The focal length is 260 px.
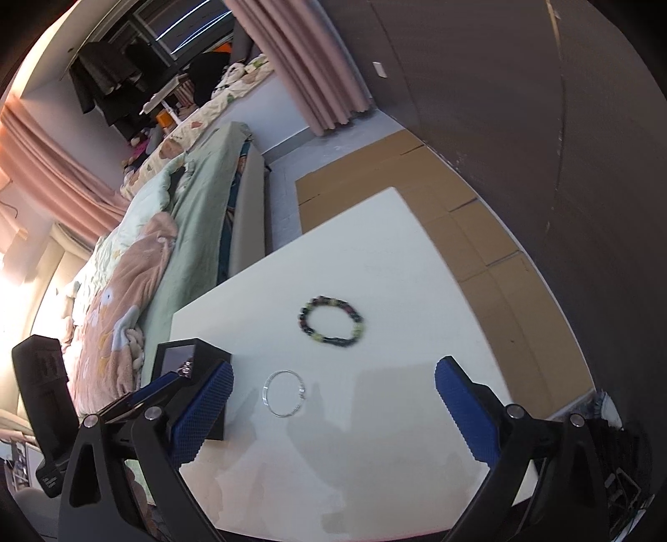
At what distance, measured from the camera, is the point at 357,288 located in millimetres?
268

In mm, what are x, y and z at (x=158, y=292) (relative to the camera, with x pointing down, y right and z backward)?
(18, -430, -526)

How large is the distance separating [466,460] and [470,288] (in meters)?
0.585

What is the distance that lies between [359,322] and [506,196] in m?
0.656

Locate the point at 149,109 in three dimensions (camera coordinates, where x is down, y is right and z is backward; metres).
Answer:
(-1.237, -1.291, -1.121)

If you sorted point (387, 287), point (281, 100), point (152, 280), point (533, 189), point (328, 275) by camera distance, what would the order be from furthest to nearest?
point (281, 100) → point (152, 280) → point (533, 189) → point (328, 275) → point (387, 287)

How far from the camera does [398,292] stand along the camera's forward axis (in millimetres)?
243

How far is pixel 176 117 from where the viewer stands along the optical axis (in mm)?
1264

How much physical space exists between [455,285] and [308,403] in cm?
17.7

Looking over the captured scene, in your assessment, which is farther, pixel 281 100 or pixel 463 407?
pixel 281 100

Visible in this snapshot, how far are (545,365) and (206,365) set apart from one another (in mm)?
696

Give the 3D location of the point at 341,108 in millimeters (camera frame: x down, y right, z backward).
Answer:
(-1091, 47, -1308)

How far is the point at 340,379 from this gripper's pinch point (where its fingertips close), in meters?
0.112

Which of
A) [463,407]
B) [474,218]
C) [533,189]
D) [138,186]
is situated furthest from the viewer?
[138,186]

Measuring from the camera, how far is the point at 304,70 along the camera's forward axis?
3.527 feet

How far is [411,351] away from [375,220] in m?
0.165

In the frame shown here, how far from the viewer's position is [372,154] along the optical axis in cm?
116.7

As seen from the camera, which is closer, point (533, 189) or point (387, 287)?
point (387, 287)

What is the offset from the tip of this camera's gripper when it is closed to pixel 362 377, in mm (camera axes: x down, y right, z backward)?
(46, 25, -90)

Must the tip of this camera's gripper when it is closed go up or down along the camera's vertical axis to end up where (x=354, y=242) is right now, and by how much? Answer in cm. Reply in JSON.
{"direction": "up", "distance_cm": 8.8}

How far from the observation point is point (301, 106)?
125.5 cm

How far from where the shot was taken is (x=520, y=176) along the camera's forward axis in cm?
46.9

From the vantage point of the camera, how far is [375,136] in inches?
49.42

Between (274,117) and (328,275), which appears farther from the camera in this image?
(274,117)

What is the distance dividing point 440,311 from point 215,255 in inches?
24.48

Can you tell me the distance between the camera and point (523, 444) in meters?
0.047

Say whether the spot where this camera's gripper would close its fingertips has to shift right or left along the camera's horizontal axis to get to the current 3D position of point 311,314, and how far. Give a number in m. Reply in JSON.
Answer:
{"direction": "left", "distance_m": 0.026}
